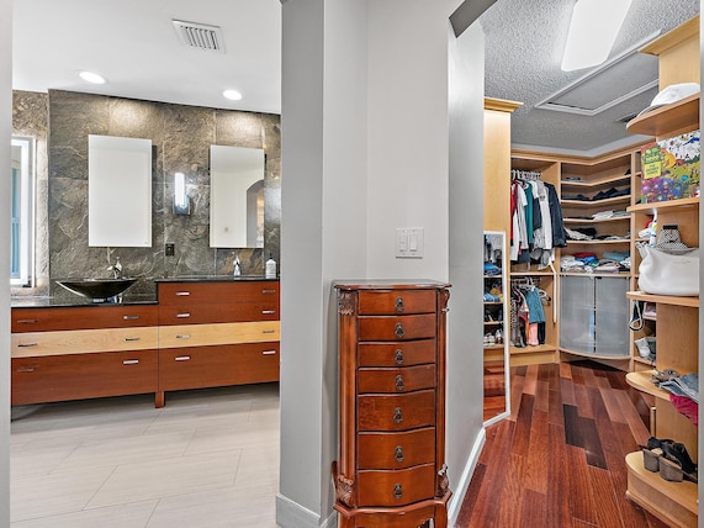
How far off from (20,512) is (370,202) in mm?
2134

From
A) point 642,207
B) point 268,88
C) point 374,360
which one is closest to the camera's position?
point 374,360

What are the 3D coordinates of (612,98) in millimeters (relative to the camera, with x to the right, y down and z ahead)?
(2207, -1406, 3133)

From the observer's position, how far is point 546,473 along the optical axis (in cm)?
200

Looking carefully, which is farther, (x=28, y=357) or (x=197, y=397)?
(x=197, y=397)

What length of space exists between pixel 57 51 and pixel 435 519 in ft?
11.9

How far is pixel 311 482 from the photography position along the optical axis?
156 centimetres

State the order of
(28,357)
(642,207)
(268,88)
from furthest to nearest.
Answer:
(268,88)
(28,357)
(642,207)

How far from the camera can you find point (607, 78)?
9.16 feet

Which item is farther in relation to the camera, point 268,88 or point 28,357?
point 268,88

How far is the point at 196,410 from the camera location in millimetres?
3012

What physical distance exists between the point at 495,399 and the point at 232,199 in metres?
2.94

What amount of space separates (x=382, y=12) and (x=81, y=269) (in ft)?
10.6

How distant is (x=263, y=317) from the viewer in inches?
127

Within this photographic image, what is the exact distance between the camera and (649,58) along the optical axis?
2.47 m

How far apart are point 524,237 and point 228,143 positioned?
311 cm

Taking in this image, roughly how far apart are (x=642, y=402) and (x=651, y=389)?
1.70m

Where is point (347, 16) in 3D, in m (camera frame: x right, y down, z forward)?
(-0.02, -1.07, 1.64)

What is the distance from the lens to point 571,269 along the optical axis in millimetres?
4334

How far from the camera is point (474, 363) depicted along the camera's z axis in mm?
2156

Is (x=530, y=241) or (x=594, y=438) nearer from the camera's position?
(x=594, y=438)

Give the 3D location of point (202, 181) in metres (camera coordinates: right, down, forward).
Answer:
(-1.41, -0.78, 3.66)

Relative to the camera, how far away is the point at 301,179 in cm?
159
